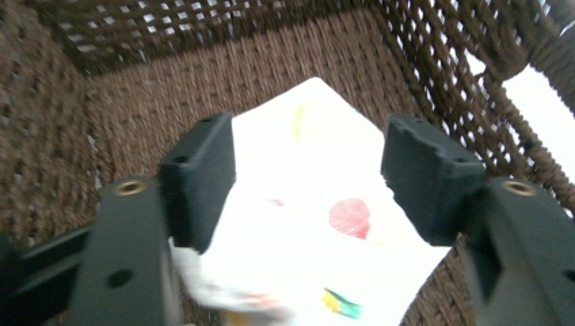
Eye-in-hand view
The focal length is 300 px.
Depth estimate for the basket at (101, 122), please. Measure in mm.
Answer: around 209 millimetres
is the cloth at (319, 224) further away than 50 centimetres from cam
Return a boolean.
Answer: false
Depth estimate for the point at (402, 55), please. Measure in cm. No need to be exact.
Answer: around 25 centimetres
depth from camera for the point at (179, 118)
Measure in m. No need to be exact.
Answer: around 0.21 metres
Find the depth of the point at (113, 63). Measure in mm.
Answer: around 226 millimetres
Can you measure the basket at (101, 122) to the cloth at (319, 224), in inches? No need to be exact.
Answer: around 7 inches
